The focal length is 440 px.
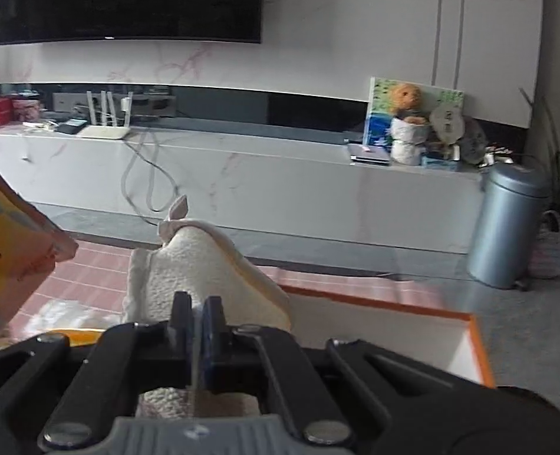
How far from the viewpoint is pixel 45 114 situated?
1.908m

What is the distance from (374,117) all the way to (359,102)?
0.293 feet

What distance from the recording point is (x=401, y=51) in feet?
5.526

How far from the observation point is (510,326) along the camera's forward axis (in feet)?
4.215

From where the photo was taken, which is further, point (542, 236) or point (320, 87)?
point (320, 87)

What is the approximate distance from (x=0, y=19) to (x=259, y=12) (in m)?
1.228

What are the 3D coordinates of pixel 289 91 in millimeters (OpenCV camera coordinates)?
(48, -562, 1794)

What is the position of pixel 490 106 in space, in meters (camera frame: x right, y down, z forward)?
(0.931, -0.501, 1.734)

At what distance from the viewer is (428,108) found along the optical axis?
171.9cm

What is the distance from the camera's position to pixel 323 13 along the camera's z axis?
1.644 m

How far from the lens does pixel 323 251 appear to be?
1.672 metres

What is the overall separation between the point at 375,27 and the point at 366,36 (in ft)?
0.176

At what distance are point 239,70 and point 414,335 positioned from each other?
1567 mm

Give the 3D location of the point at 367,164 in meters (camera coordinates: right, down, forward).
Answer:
(0.336, -0.235, 1.665)

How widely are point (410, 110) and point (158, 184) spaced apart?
1051mm

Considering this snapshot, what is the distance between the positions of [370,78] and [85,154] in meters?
1.224

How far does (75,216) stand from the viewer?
1753mm

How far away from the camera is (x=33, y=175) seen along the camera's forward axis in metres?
1.762

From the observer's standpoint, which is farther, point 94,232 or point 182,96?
point 182,96

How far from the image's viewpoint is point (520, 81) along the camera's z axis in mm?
1670
